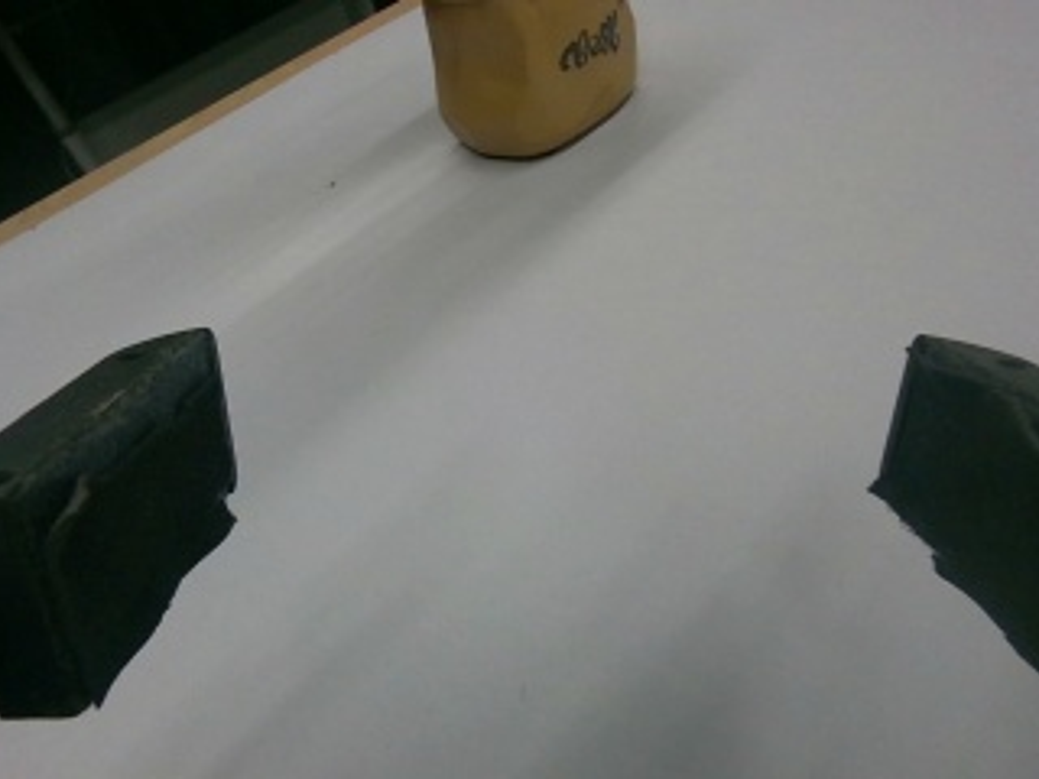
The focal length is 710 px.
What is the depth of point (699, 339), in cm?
18.8
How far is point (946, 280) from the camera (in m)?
0.182
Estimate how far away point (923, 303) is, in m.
0.179
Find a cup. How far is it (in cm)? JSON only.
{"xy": [534, 76], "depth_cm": 25.3}
